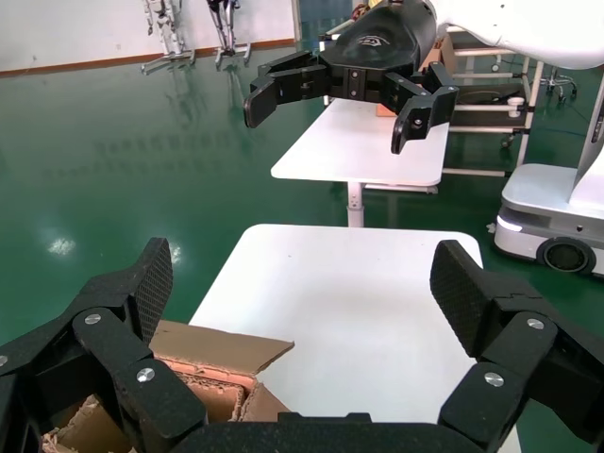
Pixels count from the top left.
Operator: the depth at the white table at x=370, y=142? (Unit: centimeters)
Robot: 164 centimeters.
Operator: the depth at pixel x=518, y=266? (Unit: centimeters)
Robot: 192 centimeters.
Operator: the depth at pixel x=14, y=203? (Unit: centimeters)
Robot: 304 centimeters.
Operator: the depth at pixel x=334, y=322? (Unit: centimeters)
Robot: 84 centimeters.
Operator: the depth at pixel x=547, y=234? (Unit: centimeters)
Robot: 173 centimeters.
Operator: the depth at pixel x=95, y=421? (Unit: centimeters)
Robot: 39 centimeters.
